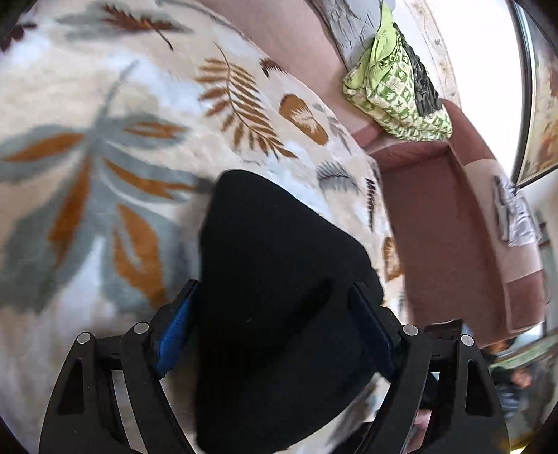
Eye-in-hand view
[request] Who is nearer to the camera, the spot at <147, 226> or the spot at <110, 260>?
[reply] Comparing the spot at <147, 226> and the spot at <110, 260>, the smaller distance from the camera belongs to the spot at <110, 260>.
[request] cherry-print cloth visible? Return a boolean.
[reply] false
[request] Range to the spot at <312, 46> (centimeters)?
[reply] The spot at <312, 46> appears at a camera distance of 39.9 centimetres.
[request] Camera distance of the green patterned cushion (centimeters)?
[reply] The range from the camera to the green patterned cushion is 42.8 centimetres.
